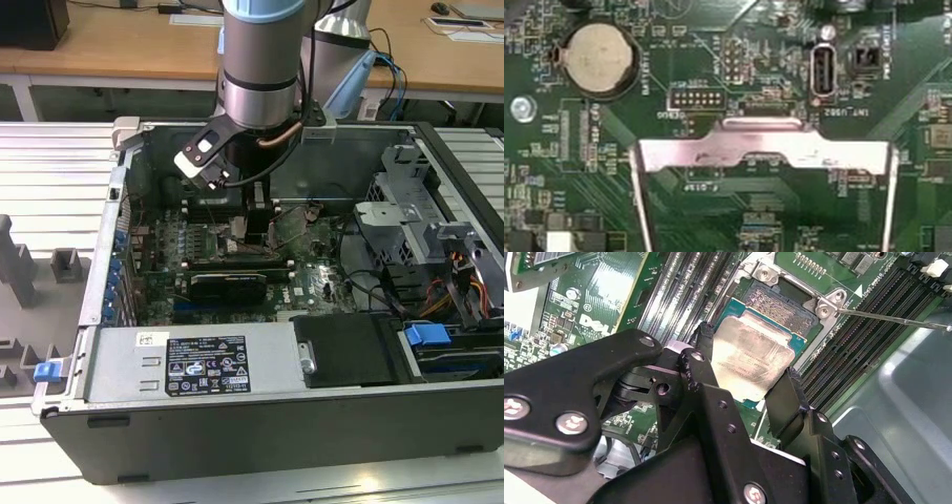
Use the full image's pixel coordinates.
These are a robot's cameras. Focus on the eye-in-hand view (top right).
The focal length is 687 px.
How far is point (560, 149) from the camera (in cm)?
20.2
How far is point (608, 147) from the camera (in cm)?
20.2
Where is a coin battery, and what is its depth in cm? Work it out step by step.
Pixel: (598, 54)
Edge pixels: (571, 30), (629, 87)
Span in pixels = sqrt((629 - 571)^2 + (87 - 30)^2) = 81 px
Real span ≈ 2.3 cm
Depth = focal length * real span / span in pixels = 687 * 2.3 / 81 = 19.5 cm
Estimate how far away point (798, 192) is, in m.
0.201
